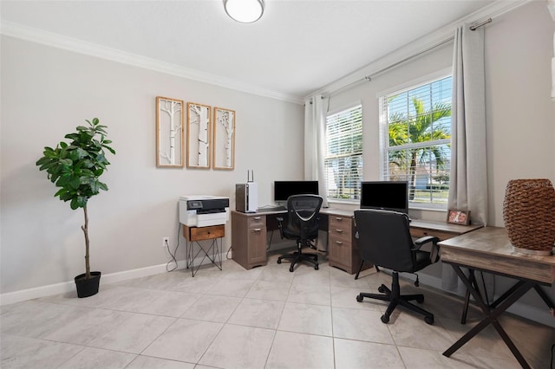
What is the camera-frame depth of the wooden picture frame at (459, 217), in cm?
224.2
